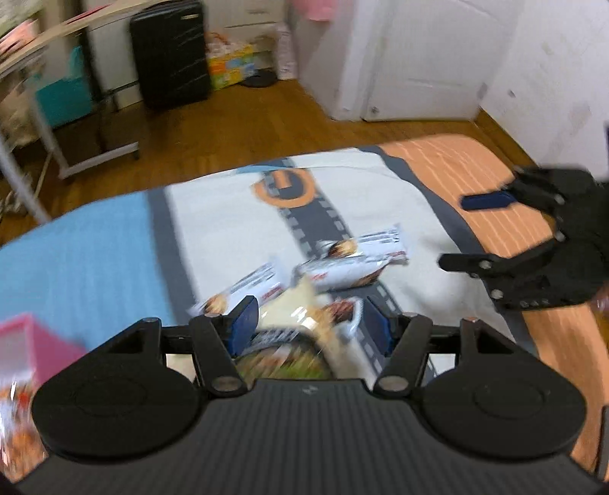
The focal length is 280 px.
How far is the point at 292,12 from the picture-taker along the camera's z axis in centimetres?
108.5

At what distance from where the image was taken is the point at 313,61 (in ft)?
3.680

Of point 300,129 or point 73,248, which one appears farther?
point 300,129

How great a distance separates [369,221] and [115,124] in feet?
4.229

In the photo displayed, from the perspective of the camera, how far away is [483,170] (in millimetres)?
406

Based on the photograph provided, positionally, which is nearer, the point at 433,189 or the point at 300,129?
the point at 433,189

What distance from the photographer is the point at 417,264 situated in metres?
0.298

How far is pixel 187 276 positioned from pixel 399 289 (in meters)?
0.214

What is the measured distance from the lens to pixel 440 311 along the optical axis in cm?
26.6

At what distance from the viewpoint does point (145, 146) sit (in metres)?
0.967

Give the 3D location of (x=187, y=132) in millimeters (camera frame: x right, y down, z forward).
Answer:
(-486, -419, 1027)

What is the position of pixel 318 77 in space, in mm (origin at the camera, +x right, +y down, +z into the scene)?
(48, -716, 1142)

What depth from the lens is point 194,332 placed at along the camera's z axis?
0.082 meters

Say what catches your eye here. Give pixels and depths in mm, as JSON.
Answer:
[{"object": "mat", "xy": [213, 225], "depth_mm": 302}, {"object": "colourful snack bag", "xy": [289, 354], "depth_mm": 173}]

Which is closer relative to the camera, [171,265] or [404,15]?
[171,265]

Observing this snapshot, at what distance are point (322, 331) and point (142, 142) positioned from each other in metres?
1.138

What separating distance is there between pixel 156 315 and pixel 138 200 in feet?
0.504

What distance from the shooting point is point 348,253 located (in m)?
0.263
